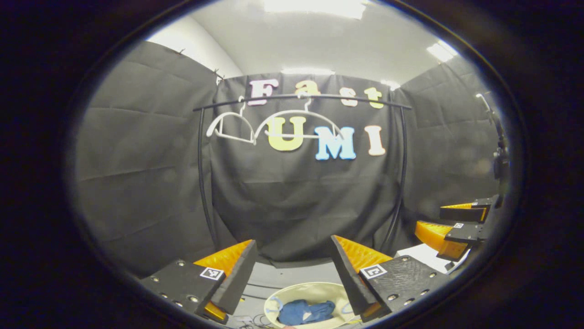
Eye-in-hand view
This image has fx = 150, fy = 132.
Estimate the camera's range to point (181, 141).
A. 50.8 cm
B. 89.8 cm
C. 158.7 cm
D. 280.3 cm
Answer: B. 89.8 cm
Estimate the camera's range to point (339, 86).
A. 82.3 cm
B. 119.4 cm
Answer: B. 119.4 cm
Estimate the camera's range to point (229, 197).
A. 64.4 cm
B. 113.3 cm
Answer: B. 113.3 cm
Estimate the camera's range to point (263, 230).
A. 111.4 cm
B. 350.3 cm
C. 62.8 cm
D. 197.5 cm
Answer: A. 111.4 cm
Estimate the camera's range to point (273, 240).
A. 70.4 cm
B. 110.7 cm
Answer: B. 110.7 cm
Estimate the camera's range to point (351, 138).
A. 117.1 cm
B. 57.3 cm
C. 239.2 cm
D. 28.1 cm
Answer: A. 117.1 cm
